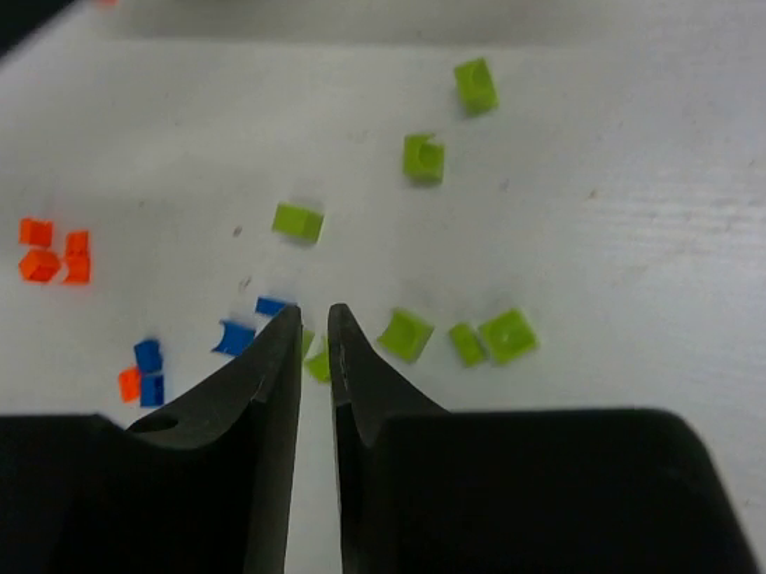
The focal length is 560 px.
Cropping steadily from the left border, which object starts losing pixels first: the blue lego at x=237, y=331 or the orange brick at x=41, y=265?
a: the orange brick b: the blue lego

a: the orange brick

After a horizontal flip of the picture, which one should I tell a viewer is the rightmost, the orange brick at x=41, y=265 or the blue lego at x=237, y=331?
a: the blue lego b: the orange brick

b: the orange brick

